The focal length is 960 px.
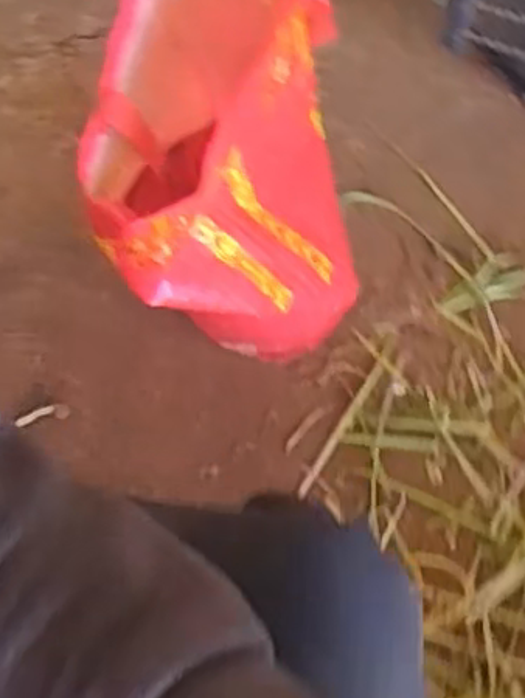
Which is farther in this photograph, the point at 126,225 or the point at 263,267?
the point at 263,267

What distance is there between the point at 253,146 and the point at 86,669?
27.01 inches

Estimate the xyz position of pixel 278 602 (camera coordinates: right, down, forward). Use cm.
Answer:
(0.8, 10.7, 43.8)

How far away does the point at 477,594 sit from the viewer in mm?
907

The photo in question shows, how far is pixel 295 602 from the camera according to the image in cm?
43.7

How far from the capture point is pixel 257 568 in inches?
17.32

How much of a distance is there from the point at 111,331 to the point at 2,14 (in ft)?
1.77

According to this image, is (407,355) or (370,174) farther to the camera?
(370,174)

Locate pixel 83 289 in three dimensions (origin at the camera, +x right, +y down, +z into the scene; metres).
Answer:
(-0.196, -0.068, 1.066)

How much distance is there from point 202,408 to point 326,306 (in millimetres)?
165

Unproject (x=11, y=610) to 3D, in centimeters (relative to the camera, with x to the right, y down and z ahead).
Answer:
(-9.0, 9.2, 37.0)

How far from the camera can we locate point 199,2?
84.9cm

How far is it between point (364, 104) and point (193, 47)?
0.45 m

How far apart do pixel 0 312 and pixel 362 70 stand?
59.0 centimetres

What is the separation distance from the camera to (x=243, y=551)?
1.449 ft

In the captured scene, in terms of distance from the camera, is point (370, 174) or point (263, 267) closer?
point (263, 267)

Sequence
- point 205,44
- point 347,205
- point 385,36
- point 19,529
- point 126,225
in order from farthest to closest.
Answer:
point 385,36
point 347,205
point 205,44
point 126,225
point 19,529

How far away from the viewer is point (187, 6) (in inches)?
33.47

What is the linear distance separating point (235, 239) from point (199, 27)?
200mm

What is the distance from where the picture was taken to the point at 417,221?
115.5cm

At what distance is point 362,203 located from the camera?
1.14 metres

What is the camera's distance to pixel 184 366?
102.7cm

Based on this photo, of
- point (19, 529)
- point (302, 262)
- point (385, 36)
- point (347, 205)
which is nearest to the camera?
point (19, 529)
